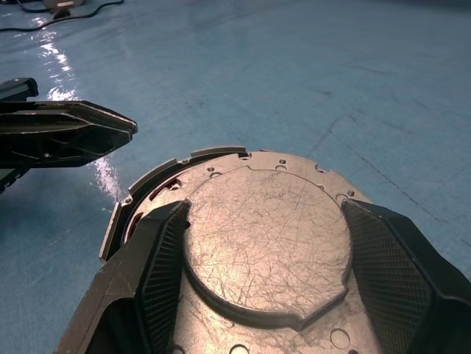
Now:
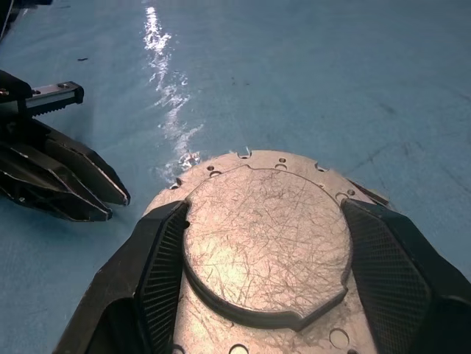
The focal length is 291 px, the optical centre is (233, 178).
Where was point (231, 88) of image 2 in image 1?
[187, 110]
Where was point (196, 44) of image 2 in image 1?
[139, 85]
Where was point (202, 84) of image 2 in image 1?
[158, 114]
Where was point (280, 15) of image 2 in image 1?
[205, 47]
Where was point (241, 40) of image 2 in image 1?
[178, 72]
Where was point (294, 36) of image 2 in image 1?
[223, 60]
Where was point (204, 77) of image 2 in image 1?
[158, 108]
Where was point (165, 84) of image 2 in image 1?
hidden
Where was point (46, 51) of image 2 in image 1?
out of view
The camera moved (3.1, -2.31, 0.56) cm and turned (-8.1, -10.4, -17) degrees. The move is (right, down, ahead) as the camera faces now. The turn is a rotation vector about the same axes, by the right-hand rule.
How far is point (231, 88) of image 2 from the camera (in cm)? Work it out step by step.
In image 1: (187, 110)
Lens distortion: small
Without the rotation = (187, 110) rotated by (8.1, 10.4, 17) degrees = (268, 63)
Disparity in x = 268 - 231 = 37 px
Pixels from centre = 268 - 233 = 35 px
Depth = (focal length * move right - pixels from centre * move ahead) / disparity = (291 * 3.1 - 35 * 0.56) / 37 = (902.1 - 19.6) / 37 = 882.5 / 37 = 23.9 cm
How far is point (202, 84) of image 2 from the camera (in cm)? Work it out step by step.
In image 1: (158, 114)
Lens distortion: small
Without the rotation = (158, 114) rotated by (8.1, 10.4, 17) degrees = (238, 60)
Disparity in x = 238 - 202 = 36 px
Pixels from centre = 238 - 233 = 5 px
Depth = (focal length * move right - pixels from centre * move ahead) / disparity = (291 * 3.1 - 5 * 0.56) / 36 = (902.1 - 2.8) / 36 = 899.3 / 36 = 25.0 cm
